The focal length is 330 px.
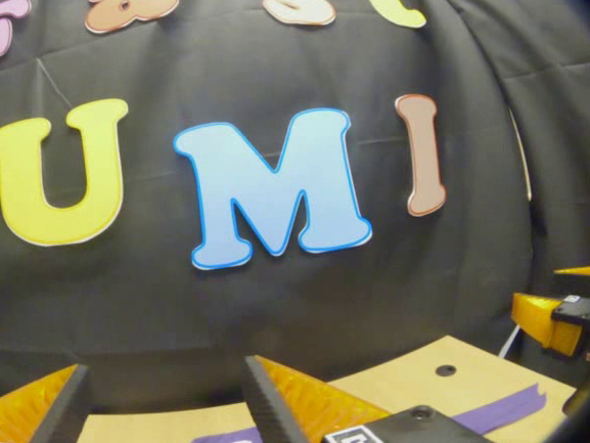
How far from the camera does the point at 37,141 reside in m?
0.55

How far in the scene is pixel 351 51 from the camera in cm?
77.3

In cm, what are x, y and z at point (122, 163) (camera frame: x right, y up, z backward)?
(-35.5, 14.3, -60.4)

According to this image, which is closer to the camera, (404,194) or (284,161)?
(284,161)

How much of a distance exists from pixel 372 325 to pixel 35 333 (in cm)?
79.0

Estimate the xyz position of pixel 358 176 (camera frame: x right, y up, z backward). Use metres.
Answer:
(0.151, 0.112, -0.743)

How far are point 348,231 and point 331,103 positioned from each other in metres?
0.33

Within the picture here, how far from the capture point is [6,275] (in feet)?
1.63

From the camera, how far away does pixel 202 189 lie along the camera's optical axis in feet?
2.07

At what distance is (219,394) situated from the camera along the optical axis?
2.102 feet

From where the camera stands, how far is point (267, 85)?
70.6 cm

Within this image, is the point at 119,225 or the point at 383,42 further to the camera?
the point at 383,42

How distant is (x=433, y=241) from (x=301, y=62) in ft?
1.99

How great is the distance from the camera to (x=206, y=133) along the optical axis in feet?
2.12

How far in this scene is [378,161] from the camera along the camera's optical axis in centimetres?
77.0

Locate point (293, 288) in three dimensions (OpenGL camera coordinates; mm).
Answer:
(4, -157, -685)

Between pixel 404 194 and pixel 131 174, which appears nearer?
pixel 131 174

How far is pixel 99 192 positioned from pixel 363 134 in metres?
0.62

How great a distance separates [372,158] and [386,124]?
11.9cm

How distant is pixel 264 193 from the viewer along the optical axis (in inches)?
26.10

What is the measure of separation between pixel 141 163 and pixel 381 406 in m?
0.80
